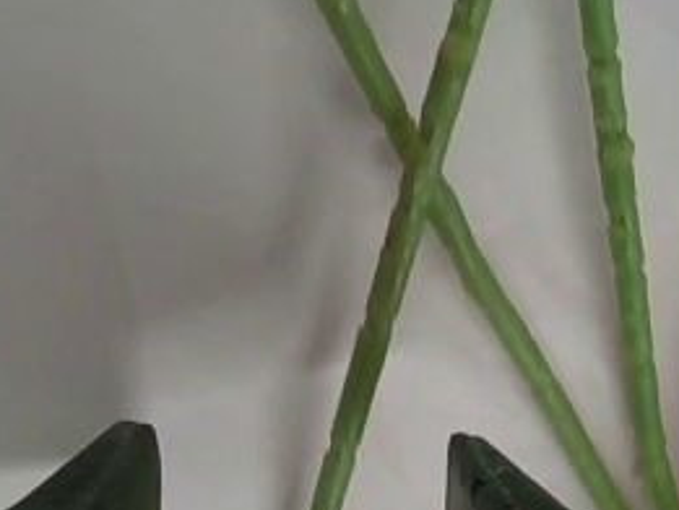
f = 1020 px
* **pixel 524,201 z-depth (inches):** 6.4
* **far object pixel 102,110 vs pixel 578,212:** pixel 578,212
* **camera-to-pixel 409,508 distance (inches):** 7.0
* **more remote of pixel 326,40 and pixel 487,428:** pixel 487,428
